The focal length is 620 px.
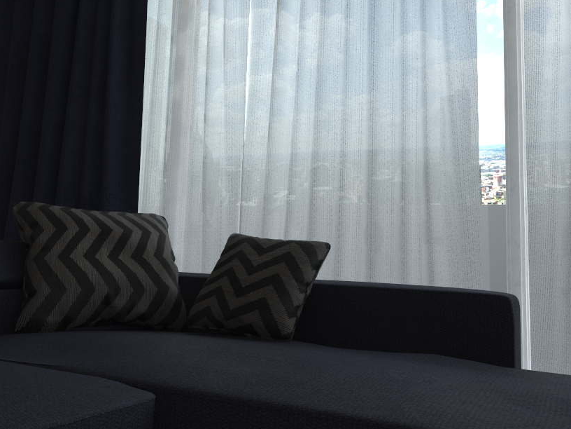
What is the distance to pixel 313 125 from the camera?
2.84 metres

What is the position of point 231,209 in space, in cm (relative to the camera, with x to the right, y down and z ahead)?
(-27, -3, 302)

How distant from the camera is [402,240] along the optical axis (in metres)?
2.63

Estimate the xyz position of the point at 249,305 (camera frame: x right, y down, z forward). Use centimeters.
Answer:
(-11, 28, 197)

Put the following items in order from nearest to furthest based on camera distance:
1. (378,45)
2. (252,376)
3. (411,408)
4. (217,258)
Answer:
(411,408) < (252,376) < (378,45) < (217,258)

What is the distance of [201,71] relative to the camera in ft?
10.5

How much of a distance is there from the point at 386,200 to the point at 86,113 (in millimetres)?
1785

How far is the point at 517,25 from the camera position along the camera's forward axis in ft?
8.47

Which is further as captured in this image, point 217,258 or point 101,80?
point 101,80

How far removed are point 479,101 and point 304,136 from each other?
80 centimetres

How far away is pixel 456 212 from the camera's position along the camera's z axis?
8.40 feet

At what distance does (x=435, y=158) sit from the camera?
260 centimetres

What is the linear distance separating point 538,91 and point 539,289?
29.7 inches

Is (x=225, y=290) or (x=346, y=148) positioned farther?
(x=346, y=148)

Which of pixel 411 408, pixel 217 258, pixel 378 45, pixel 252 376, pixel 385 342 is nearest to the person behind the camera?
pixel 411 408

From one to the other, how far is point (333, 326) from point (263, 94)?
54.6 inches

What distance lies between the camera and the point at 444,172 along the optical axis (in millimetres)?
2615

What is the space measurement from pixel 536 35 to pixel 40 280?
2.04m

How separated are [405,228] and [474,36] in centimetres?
85

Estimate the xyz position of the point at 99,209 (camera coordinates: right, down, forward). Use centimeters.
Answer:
(-102, -3, 338)

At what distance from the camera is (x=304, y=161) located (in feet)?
9.55

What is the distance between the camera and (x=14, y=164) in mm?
3668

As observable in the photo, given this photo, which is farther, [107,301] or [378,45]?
[378,45]
